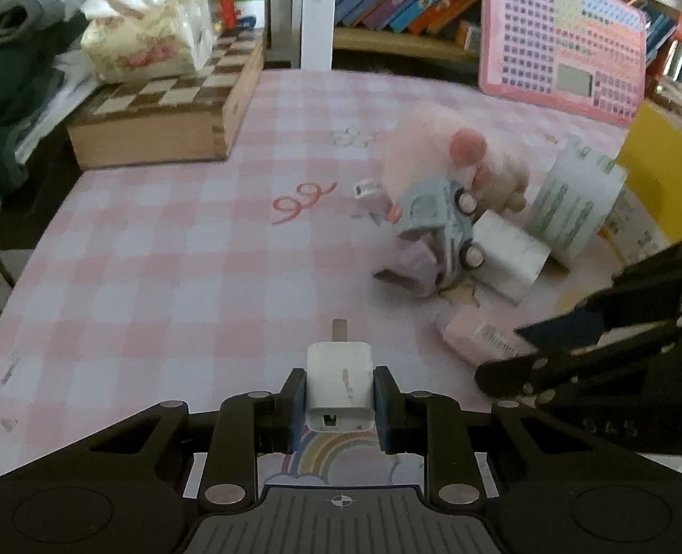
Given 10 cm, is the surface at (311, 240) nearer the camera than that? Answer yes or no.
no

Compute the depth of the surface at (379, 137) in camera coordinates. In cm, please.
about 35 cm

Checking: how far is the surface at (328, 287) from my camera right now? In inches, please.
about 9 in

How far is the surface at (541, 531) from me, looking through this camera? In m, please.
about 0.05 m

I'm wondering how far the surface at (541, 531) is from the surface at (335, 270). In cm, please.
about 20 cm

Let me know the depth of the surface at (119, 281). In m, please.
about 0.22 m

